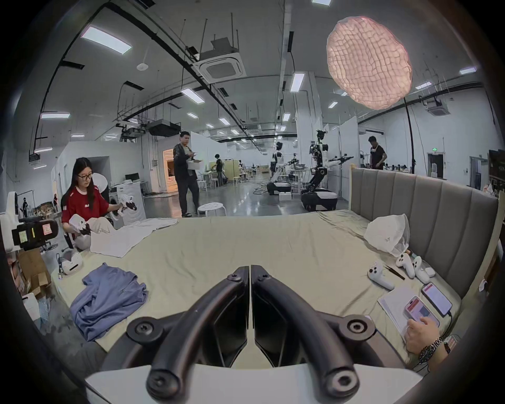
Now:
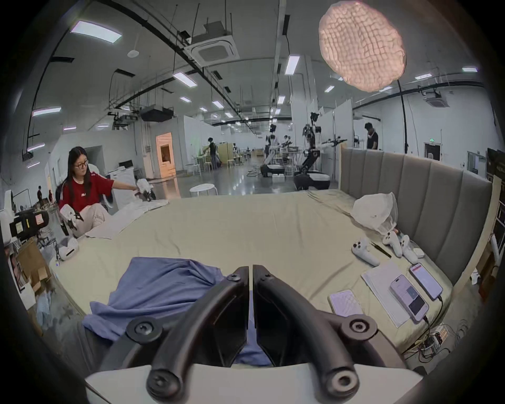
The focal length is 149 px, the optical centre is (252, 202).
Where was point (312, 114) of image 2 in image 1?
[319, 131]
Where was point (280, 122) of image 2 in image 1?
[285, 139]
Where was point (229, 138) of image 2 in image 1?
[235, 154]
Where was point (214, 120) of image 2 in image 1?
[220, 136]
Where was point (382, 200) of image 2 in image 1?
[394, 222]
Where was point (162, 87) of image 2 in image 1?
[170, 103]
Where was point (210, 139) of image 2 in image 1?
[216, 155]
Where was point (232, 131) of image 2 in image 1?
[238, 148]
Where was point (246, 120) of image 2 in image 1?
[252, 137]
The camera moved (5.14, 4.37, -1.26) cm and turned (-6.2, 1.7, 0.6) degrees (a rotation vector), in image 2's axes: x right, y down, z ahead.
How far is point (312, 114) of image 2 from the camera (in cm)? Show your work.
Same point in image 1: (319, 131)
Lens distortion: too large to triangulate
Depth ~ 237.2 cm
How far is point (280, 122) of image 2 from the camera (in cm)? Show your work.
Same point in image 1: (285, 139)
Lens distortion: too large to triangulate
Depth ~ 674.2 cm
